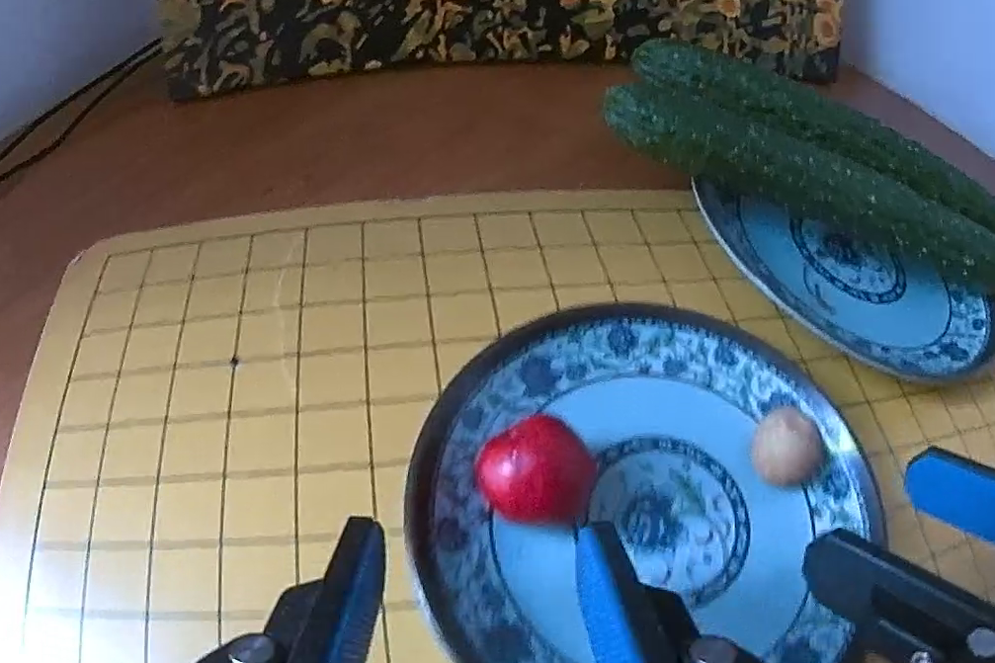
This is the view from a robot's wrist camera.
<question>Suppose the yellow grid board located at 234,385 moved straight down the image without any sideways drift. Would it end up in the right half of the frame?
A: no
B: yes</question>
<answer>A</answer>
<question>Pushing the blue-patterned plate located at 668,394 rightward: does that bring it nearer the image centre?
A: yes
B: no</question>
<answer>B</answer>
